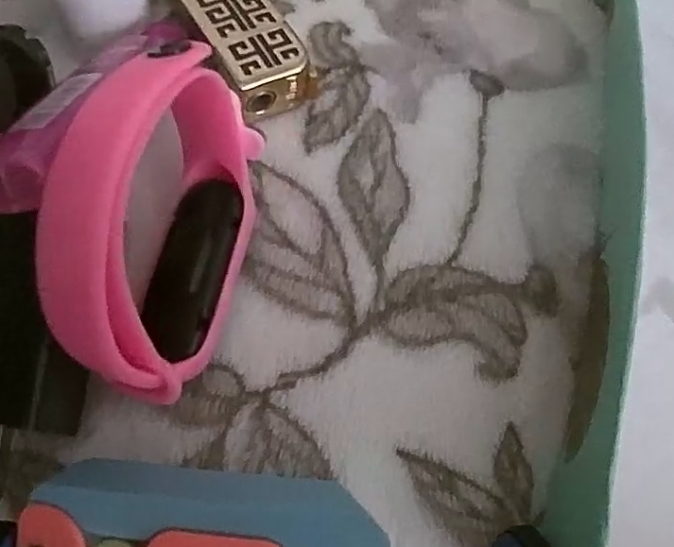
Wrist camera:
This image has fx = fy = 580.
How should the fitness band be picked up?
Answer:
Grip the soft strap gently and avoid pressing on or scratching the dark screen.
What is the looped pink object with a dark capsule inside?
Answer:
A fitness tracker band
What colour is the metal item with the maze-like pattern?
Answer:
Gold and black
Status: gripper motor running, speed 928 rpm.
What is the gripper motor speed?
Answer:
928 rpm
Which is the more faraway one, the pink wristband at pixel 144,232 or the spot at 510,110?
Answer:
Probably the spot at 510,110.
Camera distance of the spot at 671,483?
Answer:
117 mm.
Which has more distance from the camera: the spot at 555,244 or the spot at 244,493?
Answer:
Looks like the spot at 555,244.
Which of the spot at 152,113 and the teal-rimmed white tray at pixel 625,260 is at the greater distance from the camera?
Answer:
The teal-rimmed white tray at pixel 625,260 is farther.
